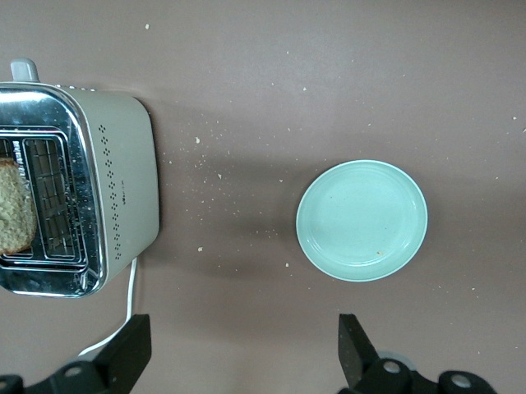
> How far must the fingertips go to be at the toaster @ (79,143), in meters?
0.275
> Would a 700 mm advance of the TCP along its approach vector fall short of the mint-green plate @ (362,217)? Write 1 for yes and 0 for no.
0
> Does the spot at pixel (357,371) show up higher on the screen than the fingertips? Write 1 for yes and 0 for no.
0
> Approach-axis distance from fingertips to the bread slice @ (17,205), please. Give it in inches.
7.9
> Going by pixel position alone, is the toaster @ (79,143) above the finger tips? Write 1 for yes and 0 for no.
1
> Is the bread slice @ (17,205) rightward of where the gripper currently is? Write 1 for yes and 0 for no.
0
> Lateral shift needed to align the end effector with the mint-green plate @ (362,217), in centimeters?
right by 16.4
